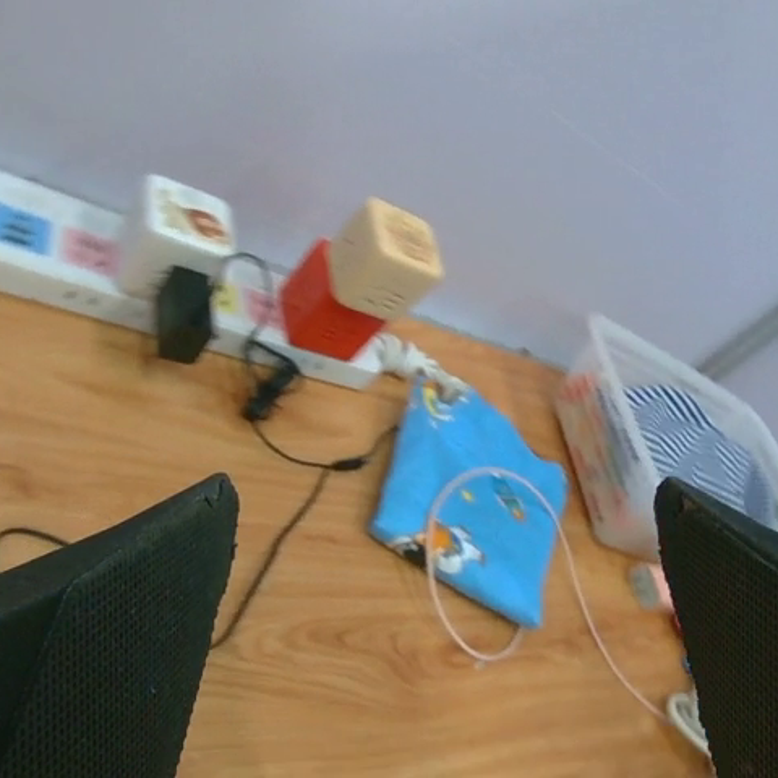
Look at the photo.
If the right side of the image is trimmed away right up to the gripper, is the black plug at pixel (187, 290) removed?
no
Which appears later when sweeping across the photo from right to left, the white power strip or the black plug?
the white power strip
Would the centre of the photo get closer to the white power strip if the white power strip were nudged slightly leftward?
no
